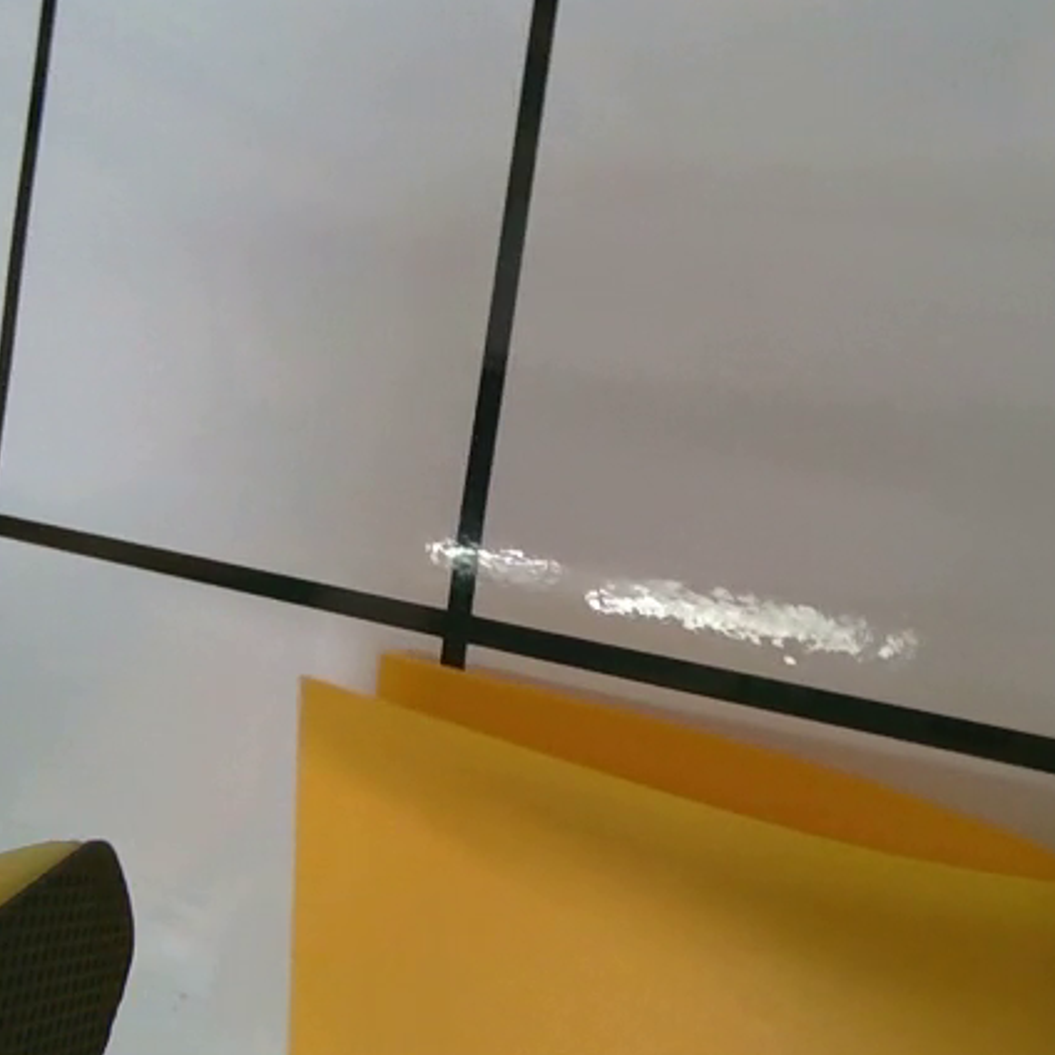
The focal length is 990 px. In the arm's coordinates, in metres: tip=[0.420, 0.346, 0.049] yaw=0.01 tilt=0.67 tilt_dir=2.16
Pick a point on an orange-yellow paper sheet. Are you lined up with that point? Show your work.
Orange-yellow paper sheet: pixel (571, 901)
Where the gripper would land if lowered straight down: (685, 827)
Error right in the image ≈ -0.016 m
Error up in the image ≈ -0.011 m
Image right, in the arm's axes = (cos(yaw), sin(yaw)) = (cos(0.01), sin(0.01)) = (1.000, 0.010)
Image up, in the arm's axes = (-sin(yaw), cos(yaw)) = (-0.010, 1.000)
Move = error right × image right + error up × image up = -0.016 × (1.000, 0.010) + (-0.011) × (-0.010, 1.000) = (-0.016, -0.011) m
Target = tip + move = (0.420, 0.346) + (-0.016, -0.011) = (0.404, 0.335) m
Length of the move = √((-0.016)² + (-0.011)²) = 0.019 m
Lined up (within 0.02 m)? 0.019 < 0.02, so yes
